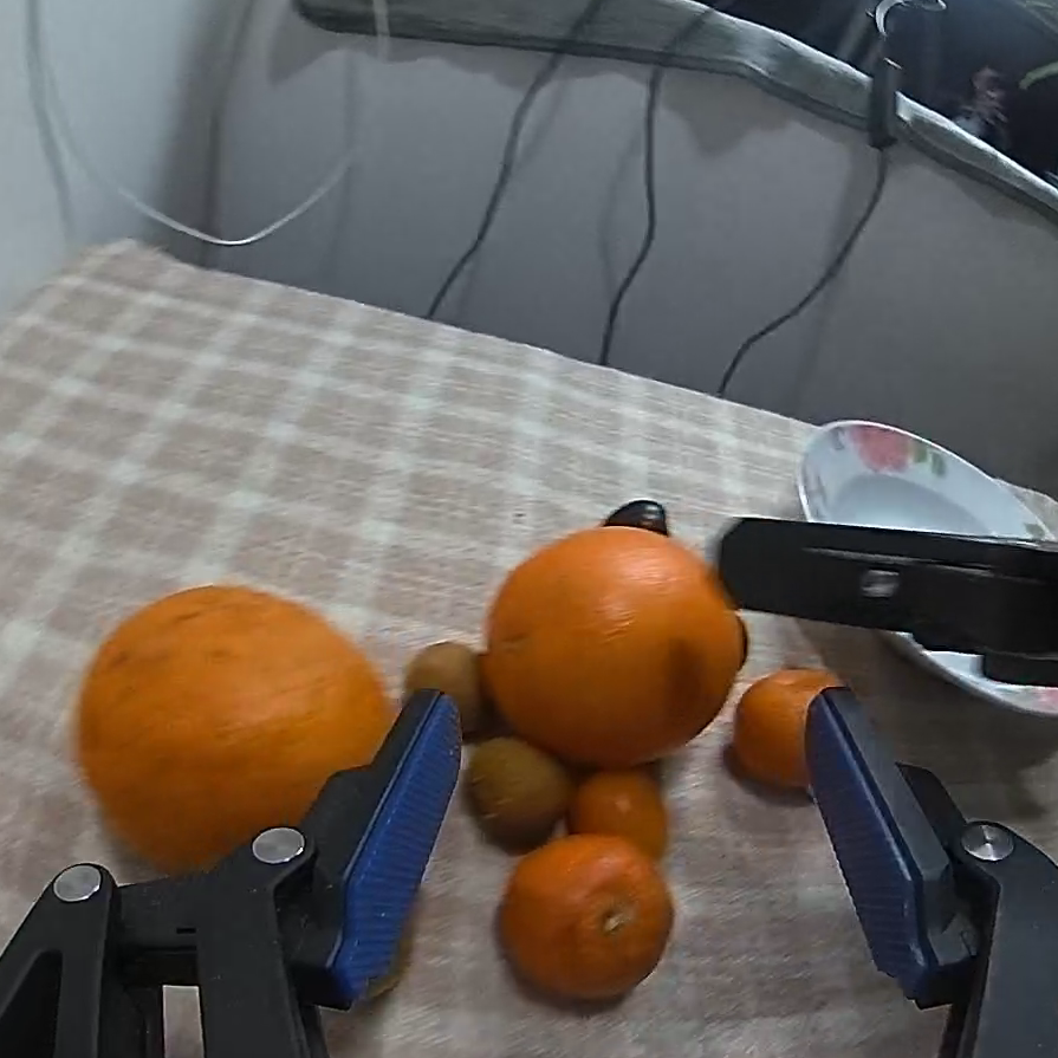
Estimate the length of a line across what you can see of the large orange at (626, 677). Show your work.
True span ~ 5.9 cm
Endpoints: (550, 545), (668, 749)
Span in pixels = sqrt((668 - 550)**2 + (749 - 545)**2) = 236 px
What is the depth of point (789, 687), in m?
0.210
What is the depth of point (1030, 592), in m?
0.091
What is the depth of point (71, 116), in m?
0.237
